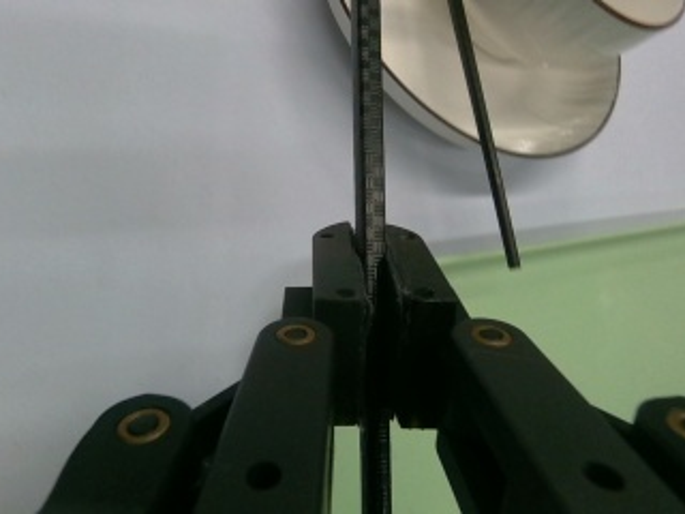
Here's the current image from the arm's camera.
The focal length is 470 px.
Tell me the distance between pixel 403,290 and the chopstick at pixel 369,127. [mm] 33 mm.
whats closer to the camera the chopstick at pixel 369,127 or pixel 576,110 The chopstick at pixel 369,127.
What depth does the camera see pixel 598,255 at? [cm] 25.7 cm.
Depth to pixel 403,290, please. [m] 0.081 m.
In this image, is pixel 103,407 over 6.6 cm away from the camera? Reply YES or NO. YES.
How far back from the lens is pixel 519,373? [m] 0.067 m.
